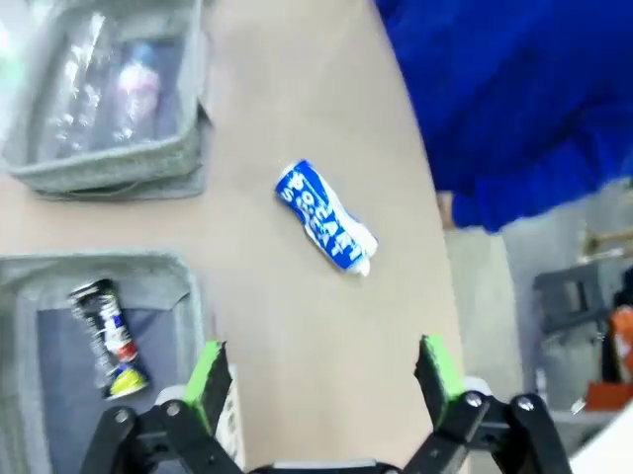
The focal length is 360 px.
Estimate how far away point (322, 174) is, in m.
0.442
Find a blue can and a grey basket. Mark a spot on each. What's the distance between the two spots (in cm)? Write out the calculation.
Blue can: pixel (343, 239), depth ≈ 37.3 cm
Grey basket: pixel (141, 19), depth ≈ 40.7 cm
Gap across the image ≈ 43.4 cm
Depth gap = 40.7 - 37.3 = 3.4 cm
Straight-line distance = sqrt(gap across the image^2 + depth gap^2) = sqrt(43.4^2 + 3.4^2) = 43.5 cm
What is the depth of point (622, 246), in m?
1.632
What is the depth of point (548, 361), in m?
1.452
